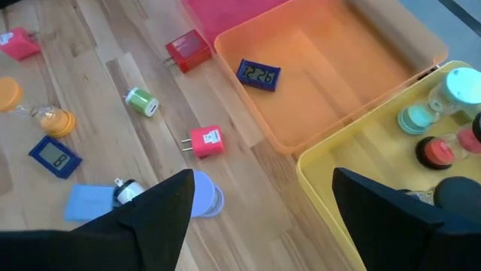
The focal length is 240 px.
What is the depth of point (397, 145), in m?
0.34
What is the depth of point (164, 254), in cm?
7.5
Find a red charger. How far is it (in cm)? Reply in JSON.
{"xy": [188, 51], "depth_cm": 37.2}
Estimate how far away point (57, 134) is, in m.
0.35
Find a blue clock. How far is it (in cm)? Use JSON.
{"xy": [55, 156], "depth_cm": 33.8}
